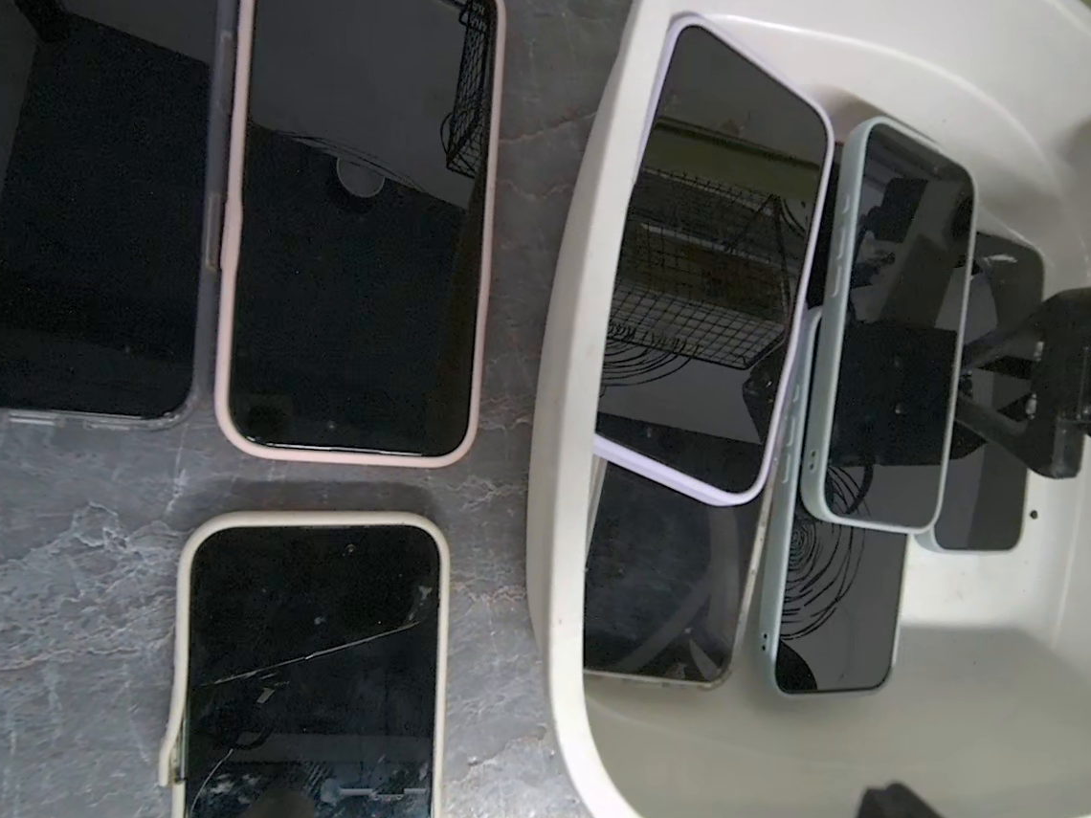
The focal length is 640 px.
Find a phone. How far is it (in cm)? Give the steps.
Position in the image: (714, 266)
Edges: (666, 485), (756, 59)
Span in the image = sqrt((756 - 666)**2 + (485 - 59)**2) = 435 px
Actual span ~ 14.8 cm
Distance = focal length * actual span / span in the image = 640 * 14.8 / 435 = 21.8 cm
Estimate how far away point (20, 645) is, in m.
0.170
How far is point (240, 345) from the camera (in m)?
0.182
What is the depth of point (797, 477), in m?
0.254
